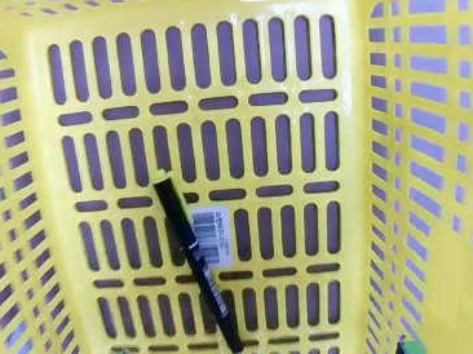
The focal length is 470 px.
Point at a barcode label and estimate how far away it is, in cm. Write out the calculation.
Pixel: (212, 221)
Opposite edges: (197, 238), (229, 236)
Size in the image = √((229 − 197)² + (238 − 236)²) = 32 px
Actual size ≈ 1.9 cm
Distance from the camera = focal length × actual size / size in the image = 470 × 1.9 / 32 = 27.9 cm
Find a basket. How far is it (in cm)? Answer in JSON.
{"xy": [407, 93], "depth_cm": 19.6}
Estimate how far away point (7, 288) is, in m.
0.220
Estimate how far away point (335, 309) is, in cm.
30.2
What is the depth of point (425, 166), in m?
0.191
